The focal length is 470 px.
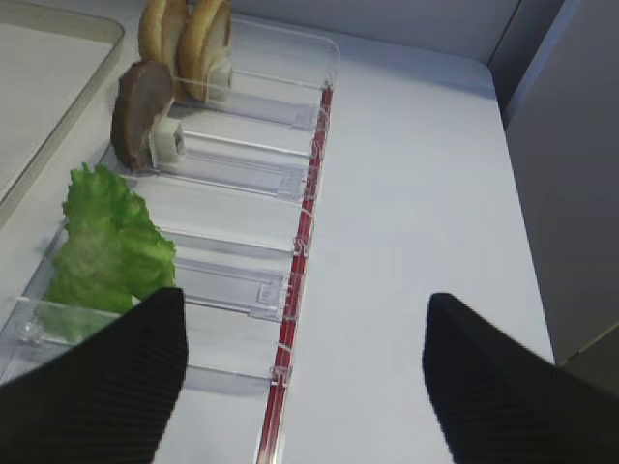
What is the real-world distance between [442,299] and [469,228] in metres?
0.335

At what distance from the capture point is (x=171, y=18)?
41.6cm

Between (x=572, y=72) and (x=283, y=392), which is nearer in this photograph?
(x=283, y=392)

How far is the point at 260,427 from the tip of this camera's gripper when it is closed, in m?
0.211

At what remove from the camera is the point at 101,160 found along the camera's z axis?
0.422 meters

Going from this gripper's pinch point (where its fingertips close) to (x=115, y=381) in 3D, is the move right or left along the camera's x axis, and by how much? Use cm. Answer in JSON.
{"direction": "left", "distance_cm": 3.3}

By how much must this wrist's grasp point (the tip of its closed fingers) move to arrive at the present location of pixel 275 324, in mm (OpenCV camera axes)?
(-27, 53, 223)

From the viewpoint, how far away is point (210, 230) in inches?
15.36

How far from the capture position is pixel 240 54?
554 mm

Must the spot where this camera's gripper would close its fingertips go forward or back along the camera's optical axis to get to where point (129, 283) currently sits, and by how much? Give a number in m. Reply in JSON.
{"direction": "forward", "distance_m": 0.182}

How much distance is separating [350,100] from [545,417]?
48.8cm

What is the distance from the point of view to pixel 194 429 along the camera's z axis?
0.295 meters

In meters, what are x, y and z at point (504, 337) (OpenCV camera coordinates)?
(0.038, 0.024, 0.094)

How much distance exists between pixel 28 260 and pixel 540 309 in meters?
0.398

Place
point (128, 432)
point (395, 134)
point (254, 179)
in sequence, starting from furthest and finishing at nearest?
point (395, 134)
point (254, 179)
point (128, 432)

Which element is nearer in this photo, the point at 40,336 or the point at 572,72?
the point at 40,336

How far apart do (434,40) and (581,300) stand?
0.529 m

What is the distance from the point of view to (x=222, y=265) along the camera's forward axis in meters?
0.371

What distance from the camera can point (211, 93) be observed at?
0.469m

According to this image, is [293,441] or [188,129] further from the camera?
[188,129]

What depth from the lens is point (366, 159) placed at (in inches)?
18.52

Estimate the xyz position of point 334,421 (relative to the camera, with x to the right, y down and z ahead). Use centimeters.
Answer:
(1.4, 13.3, 30.9)

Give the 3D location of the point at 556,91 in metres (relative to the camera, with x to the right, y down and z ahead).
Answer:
(0.273, -0.141, 0.533)

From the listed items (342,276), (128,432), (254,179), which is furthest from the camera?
(254,179)

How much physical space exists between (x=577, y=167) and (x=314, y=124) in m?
0.356

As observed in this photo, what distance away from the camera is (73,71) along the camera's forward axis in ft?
1.596

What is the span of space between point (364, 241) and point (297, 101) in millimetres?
190
